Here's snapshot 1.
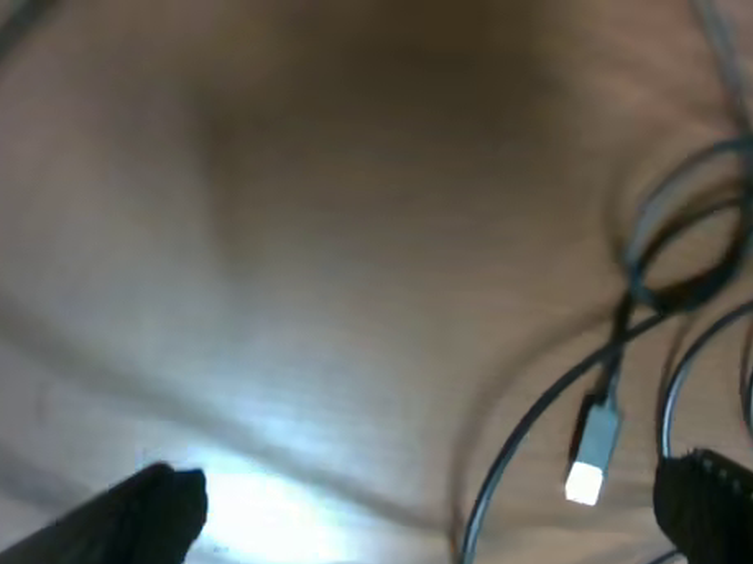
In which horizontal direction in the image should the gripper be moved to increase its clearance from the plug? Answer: left
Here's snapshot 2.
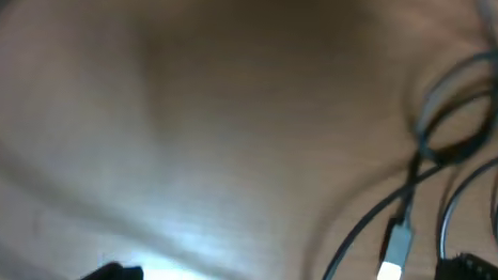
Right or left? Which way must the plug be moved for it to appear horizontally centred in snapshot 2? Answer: left
